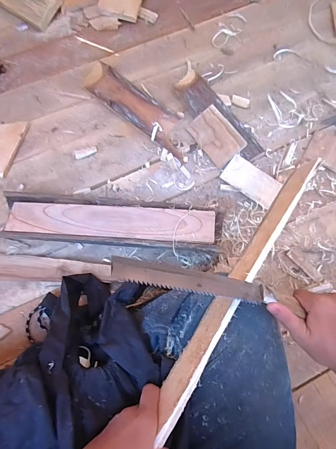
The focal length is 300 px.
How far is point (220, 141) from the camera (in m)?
0.635
